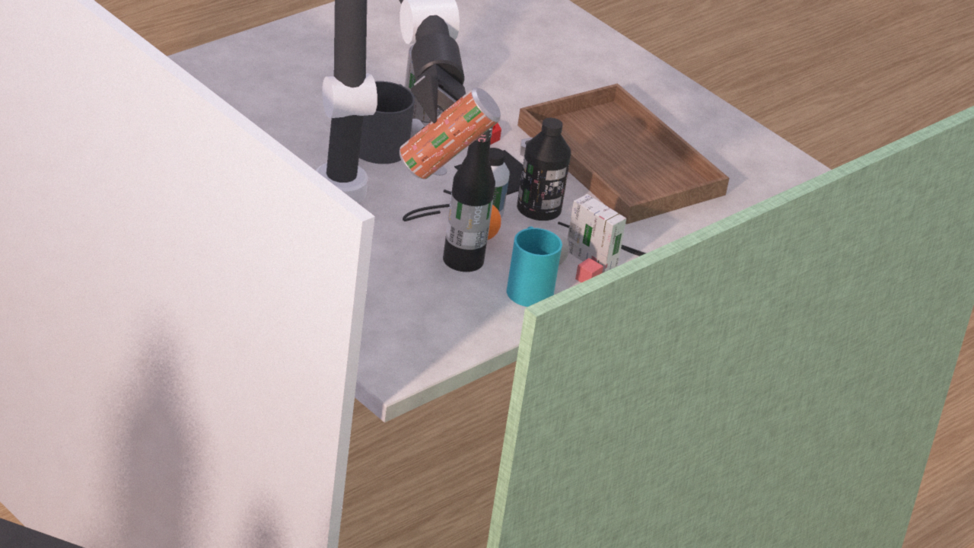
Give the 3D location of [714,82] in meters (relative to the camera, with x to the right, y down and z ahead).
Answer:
(0.505, -0.425, 5.371)

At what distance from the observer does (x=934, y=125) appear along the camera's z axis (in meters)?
3.342

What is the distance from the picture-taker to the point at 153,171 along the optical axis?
10.767 feet

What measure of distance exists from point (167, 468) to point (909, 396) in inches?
44.57

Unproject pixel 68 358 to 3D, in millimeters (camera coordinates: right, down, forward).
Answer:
(-633, 127, 3652)

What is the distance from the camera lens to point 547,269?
3.383m

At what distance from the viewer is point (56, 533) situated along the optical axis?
3882 millimetres

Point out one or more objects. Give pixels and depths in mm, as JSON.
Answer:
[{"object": "tray", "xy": [628, 154], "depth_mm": 3765}]

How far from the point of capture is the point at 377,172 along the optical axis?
3647 mm

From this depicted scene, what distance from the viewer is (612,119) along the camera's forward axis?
12.602 feet

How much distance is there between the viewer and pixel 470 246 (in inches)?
135.47

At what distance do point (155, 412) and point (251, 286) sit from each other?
15.76 inches

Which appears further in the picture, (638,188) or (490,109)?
(638,188)

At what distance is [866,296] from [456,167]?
0.665 metres

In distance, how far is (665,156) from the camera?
3.773 metres

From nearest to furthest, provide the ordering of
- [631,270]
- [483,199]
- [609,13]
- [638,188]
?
[631,270] < [483,199] < [638,188] < [609,13]

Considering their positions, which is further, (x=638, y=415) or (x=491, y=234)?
(x=491, y=234)

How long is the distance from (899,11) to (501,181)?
8.028 feet
